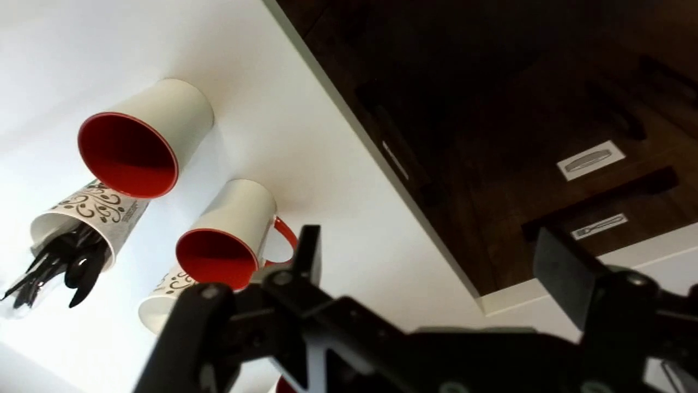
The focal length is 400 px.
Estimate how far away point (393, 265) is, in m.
0.564
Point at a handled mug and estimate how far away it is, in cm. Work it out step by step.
Location: (251, 210)
Edges: (187, 273), (275, 204)
Apparent size = √((275 - 187)² + (273 - 204)²) = 112 px
True size ≈ 13.0 cm
Depth = focal length · true size / apparent size = 400 · 13.0 / 112 = 46.4 cm
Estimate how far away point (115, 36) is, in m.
0.415
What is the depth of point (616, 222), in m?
0.584
